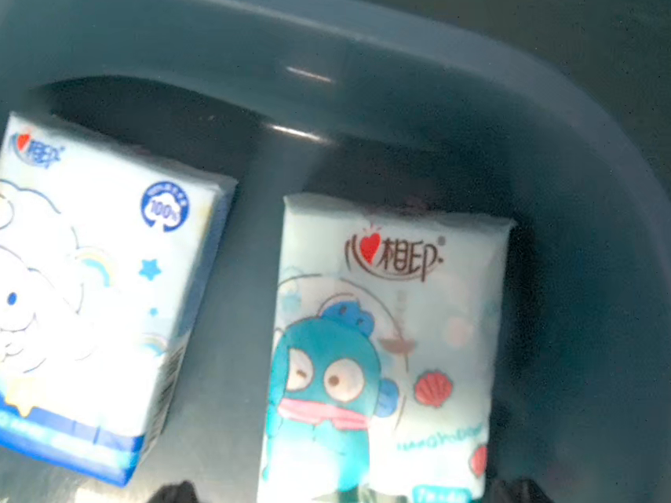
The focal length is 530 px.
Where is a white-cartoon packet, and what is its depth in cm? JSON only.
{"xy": [77, 299], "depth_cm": 12.0}
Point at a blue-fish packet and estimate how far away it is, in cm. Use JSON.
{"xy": [383, 371], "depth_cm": 11.7}
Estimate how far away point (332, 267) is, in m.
0.12
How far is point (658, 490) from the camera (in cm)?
8.8
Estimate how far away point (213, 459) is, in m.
0.15
